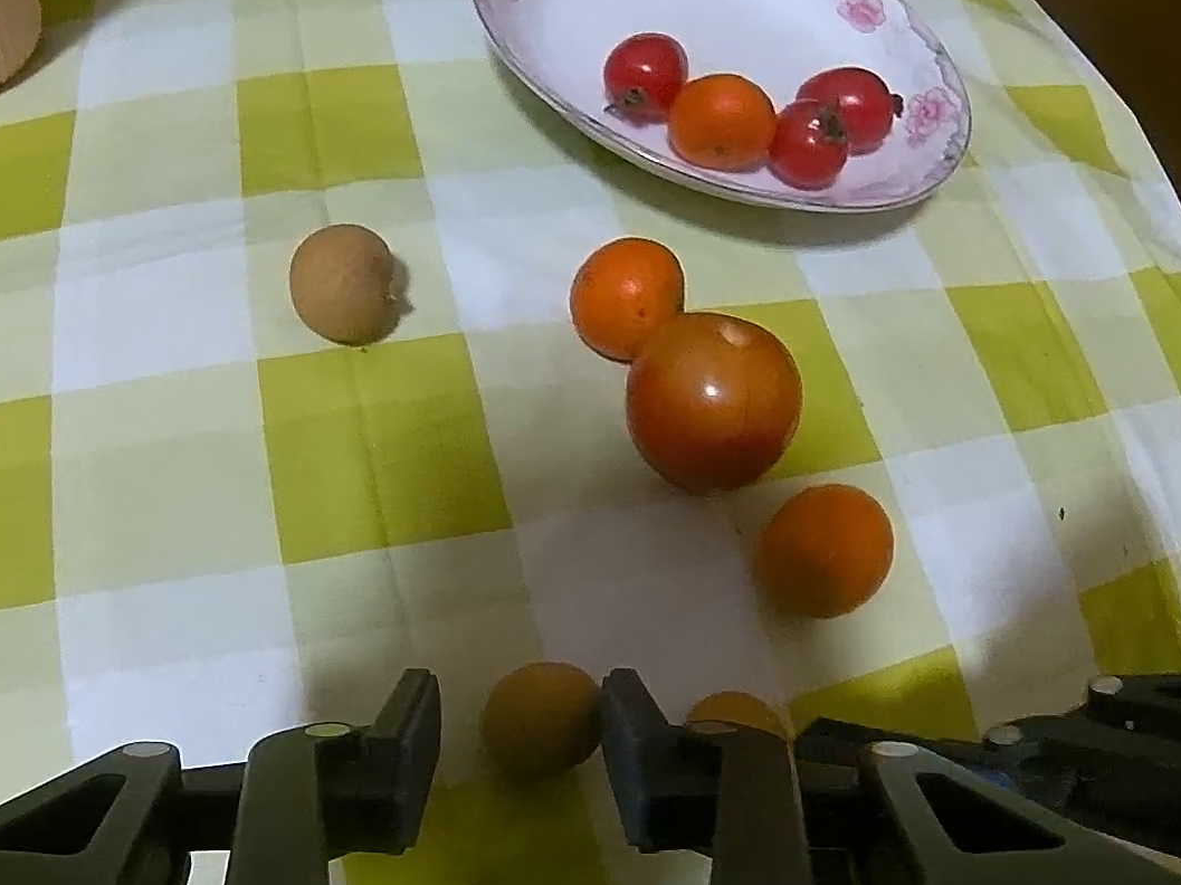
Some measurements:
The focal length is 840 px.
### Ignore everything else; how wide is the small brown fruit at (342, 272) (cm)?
2.9 cm

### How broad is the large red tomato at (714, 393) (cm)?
4.1 cm

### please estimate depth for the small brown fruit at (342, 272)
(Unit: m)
0.195 m

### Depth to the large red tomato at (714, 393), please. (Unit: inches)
7.3 in

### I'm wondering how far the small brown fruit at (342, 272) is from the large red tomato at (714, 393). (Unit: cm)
9.3 cm

